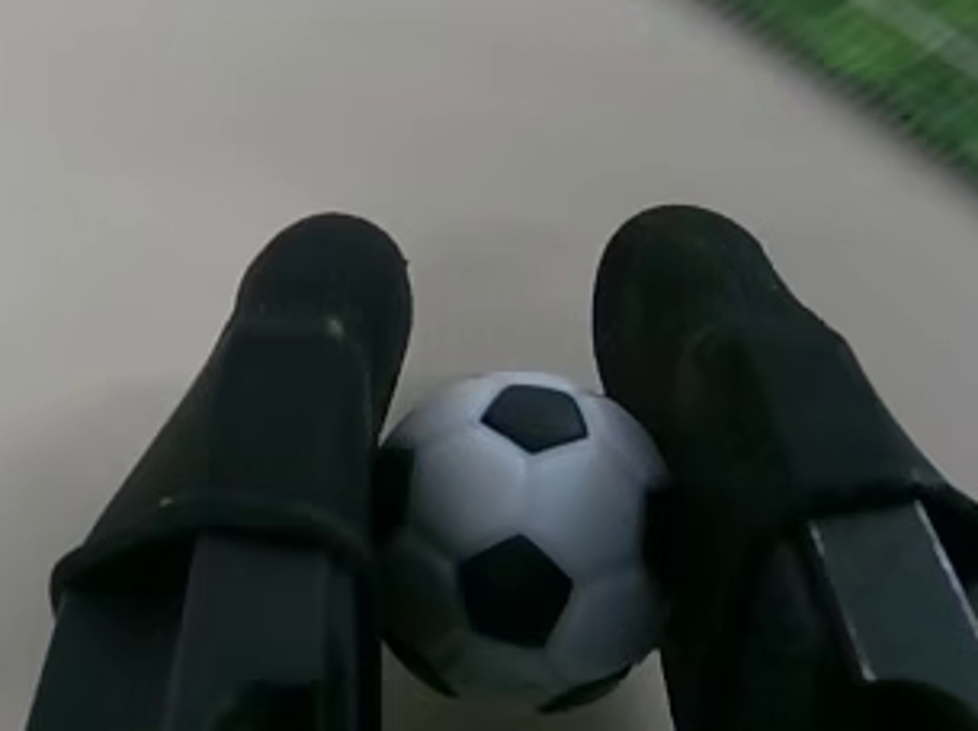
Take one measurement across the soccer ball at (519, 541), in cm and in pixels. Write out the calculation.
Physical size: about 2.1 cm
Edge pixels: (519, 373), (519, 706)
Size in pixels = 706 - 373 = 333 px
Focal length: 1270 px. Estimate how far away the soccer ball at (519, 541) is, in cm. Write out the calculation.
Depth = focal length * physical size / size in pixels = 1270 * 2.1 / 333 = 8.0 cm
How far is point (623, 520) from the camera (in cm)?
7.7
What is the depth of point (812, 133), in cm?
13.7
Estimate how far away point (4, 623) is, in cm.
9.4
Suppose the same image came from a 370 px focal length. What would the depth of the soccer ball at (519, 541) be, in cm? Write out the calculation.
Depth = focal length * physical size / size in pixels = 370 * 2.1 / 333 = 2.3 cm
